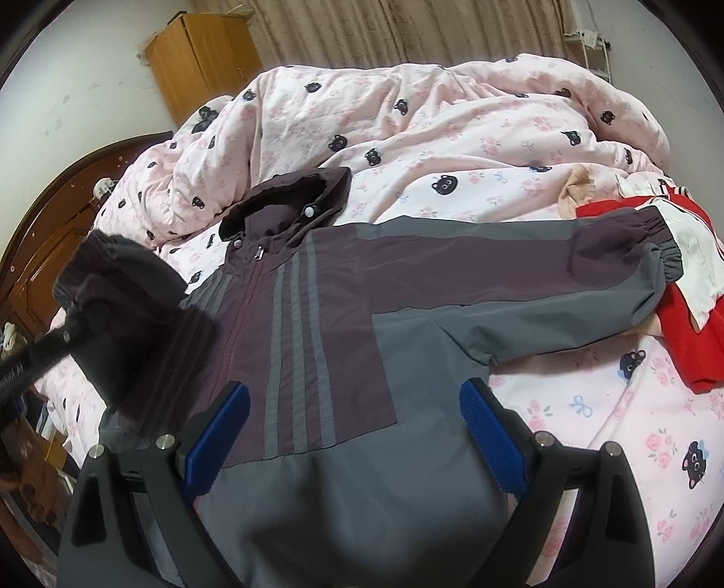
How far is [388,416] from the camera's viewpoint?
0.159 m

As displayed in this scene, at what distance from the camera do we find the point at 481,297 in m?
0.193

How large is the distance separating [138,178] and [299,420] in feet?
2.629

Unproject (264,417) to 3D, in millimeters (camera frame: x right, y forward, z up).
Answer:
(-62, 175, -78)

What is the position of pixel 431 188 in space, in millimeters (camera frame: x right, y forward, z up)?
(95, 313, 142)

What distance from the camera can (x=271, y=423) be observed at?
172 mm

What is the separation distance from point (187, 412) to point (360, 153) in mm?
429

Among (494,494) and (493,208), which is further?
(493,208)

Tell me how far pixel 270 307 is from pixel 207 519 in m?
0.195

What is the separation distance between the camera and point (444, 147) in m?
0.328

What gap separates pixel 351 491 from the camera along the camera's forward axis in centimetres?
13.1

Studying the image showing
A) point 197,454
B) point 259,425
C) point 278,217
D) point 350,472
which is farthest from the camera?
point 278,217

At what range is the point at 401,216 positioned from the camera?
290 millimetres

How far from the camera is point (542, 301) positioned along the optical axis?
0.147 m

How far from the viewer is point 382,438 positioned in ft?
0.493

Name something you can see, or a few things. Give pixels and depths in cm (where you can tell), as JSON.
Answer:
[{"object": "cabinet", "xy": [198, 59]}, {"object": "lifted sleeve", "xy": [121, 308]}, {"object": "pink cat-print quilt", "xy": [430, 118]}, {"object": "hood", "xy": [289, 199], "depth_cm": 35.7}, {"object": "red garment", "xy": [692, 334]}, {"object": "jacket", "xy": [343, 326], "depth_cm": 21.6}]

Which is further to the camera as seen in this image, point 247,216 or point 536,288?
point 247,216

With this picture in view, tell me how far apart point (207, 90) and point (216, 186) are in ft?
4.385
